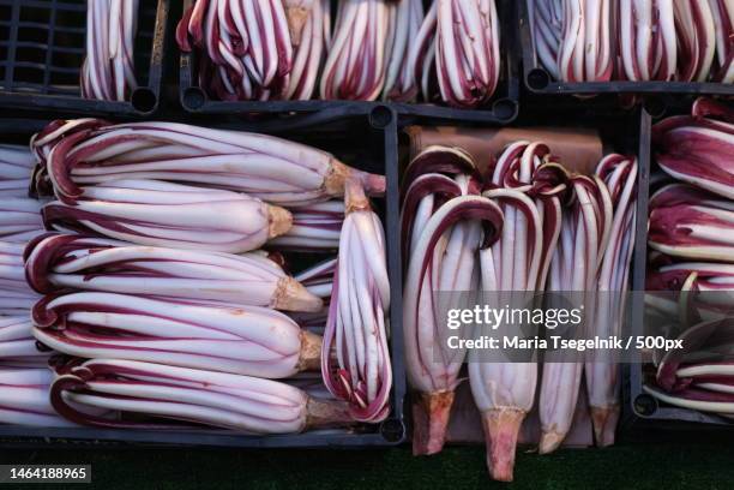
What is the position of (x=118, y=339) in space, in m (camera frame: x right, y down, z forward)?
(-0.59, 0.22, 2.04)

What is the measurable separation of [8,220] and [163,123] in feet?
1.61

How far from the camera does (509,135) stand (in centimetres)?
230

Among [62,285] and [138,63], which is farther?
[138,63]

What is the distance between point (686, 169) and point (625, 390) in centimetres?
58

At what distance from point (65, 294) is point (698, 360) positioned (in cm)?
153

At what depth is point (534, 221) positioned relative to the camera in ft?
6.88

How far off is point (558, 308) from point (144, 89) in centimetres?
118

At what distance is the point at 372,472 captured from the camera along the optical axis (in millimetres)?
2236

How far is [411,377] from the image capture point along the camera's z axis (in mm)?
2150

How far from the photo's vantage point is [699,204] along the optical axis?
2.20 metres

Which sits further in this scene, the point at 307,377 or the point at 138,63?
the point at 138,63

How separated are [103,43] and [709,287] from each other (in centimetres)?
164

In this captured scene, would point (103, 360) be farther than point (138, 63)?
No

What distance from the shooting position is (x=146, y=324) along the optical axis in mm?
2031

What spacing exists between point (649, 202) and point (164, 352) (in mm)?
1282

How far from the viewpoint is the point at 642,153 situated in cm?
218

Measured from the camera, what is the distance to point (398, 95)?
7.71ft

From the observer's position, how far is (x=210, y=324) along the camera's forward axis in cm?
203

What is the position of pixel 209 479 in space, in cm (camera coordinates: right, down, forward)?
(-41, 61, 225)

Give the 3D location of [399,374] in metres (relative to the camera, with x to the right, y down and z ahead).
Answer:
(0.08, 0.30, 2.04)
